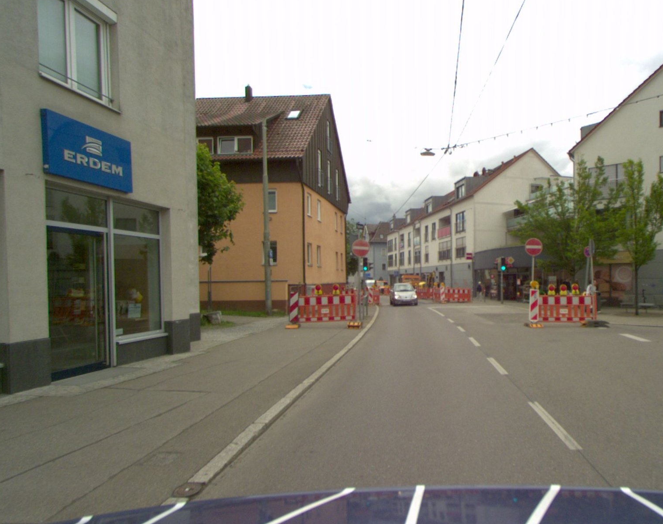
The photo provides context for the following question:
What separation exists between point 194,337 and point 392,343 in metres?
5.12

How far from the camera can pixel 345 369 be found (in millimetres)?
7859

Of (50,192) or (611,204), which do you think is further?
(611,204)

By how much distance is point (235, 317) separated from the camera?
19207 millimetres

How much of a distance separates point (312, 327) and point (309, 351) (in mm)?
4755

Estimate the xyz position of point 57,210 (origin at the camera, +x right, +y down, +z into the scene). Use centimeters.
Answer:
(-488, -91, 887)

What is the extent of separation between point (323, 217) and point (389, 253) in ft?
170

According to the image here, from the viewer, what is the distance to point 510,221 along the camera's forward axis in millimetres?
38236

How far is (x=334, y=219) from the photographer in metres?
27.8

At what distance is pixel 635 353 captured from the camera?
7.42 meters

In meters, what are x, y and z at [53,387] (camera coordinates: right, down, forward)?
(-4.00, 1.91, 6.99)

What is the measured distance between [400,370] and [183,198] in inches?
231

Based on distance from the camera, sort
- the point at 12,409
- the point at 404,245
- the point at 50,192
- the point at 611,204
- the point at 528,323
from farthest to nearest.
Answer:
the point at 404,245, the point at 611,204, the point at 528,323, the point at 50,192, the point at 12,409

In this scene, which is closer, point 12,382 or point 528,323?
point 12,382

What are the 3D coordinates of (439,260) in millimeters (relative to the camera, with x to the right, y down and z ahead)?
(13918, -297, 49046)

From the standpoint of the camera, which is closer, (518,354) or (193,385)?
(193,385)

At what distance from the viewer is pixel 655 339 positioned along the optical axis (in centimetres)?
917

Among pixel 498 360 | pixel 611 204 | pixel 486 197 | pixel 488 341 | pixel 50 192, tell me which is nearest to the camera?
pixel 50 192

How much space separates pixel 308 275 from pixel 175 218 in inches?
529

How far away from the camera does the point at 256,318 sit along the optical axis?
18.9 metres

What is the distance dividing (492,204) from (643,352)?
111 ft

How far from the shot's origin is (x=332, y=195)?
1075 inches

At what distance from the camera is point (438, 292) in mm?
30328
